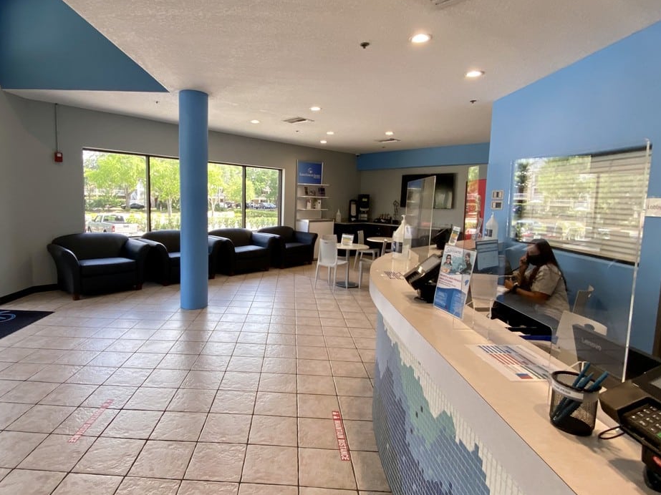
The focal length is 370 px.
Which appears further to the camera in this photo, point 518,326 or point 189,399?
point 189,399

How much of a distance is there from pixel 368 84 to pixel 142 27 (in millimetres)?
2408

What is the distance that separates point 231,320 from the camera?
4436 mm

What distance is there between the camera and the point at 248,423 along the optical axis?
95.8 inches

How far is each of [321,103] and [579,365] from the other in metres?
4.54

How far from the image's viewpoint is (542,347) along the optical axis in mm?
1654

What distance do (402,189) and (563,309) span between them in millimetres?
8831

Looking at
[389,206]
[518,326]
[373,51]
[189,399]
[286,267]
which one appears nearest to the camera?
[518,326]

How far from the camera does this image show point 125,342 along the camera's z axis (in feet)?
11.6

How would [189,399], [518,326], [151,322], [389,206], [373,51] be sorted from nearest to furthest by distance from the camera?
1. [518,326]
2. [189,399]
3. [373,51]
4. [151,322]
5. [389,206]

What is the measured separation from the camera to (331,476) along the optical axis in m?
2.06

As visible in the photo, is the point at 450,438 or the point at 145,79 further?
the point at 145,79

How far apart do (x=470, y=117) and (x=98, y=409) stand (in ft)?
19.9

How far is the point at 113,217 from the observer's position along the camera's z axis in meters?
5.99

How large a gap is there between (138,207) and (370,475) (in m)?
5.97

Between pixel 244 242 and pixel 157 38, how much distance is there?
512 centimetres

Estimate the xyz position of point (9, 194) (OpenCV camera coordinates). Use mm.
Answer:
(-4449, -730, 4473)

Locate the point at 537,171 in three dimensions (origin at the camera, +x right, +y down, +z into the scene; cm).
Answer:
(101, -38, 200)

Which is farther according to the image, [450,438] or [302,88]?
[302,88]

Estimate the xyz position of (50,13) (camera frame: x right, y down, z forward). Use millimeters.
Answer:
(-3759, -3135, 4388)

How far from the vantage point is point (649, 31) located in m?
3.01

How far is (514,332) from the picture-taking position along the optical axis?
1.80 metres

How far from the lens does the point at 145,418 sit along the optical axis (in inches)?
93.2
